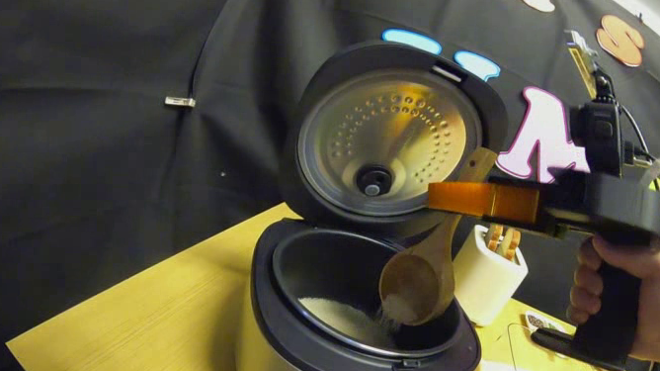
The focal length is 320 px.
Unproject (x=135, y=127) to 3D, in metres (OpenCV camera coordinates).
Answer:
(-0.495, -0.198, 0.703)

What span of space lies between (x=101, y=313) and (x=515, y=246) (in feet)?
2.249

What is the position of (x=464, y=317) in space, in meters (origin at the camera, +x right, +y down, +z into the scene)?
(0.146, 0.150, 0.284)

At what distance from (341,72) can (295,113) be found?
64 mm

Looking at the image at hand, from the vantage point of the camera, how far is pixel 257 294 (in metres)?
0.219

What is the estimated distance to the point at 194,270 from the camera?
42.5 centimetres

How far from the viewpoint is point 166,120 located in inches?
31.42

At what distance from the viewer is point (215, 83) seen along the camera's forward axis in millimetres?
858

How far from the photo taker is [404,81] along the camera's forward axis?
0.287 m

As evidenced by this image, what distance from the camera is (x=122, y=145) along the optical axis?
0.678 m

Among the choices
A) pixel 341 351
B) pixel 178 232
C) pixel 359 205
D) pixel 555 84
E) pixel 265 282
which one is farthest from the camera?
pixel 178 232

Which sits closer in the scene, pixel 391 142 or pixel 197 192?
pixel 391 142

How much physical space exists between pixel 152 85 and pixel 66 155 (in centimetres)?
30.3

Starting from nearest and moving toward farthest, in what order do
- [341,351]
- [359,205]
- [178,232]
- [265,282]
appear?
[341,351]
[265,282]
[359,205]
[178,232]

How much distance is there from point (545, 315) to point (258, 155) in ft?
3.179

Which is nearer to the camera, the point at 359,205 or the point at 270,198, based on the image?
the point at 359,205

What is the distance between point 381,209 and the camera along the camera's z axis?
38.0 centimetres

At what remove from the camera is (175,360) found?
9.91 inches

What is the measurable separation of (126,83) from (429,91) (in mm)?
700

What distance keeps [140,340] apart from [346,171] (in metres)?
0.319

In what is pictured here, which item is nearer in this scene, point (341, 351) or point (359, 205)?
point (341, 351)

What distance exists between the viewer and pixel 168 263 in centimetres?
41.9

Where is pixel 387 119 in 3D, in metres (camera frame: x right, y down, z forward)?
(0.061, -0.081, 0.326)
